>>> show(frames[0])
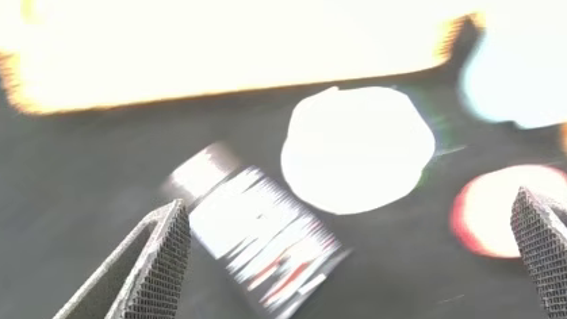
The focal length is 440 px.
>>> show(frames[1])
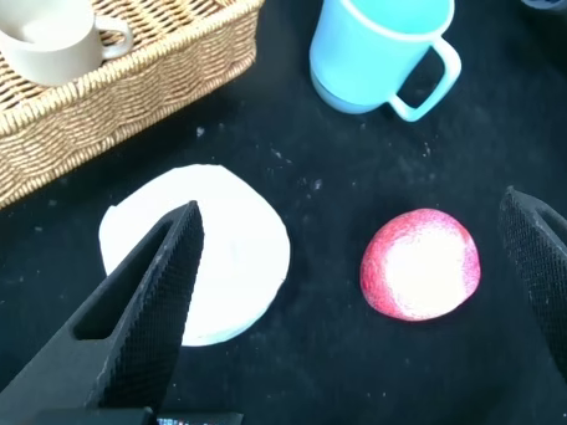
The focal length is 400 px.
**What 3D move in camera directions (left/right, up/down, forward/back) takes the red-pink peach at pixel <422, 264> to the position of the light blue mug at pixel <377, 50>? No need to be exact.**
left by 2cm, then up by 13cm, then forward by 1cm

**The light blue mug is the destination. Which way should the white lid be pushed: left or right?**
right

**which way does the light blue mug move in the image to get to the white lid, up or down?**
down

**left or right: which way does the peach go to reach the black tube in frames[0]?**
left

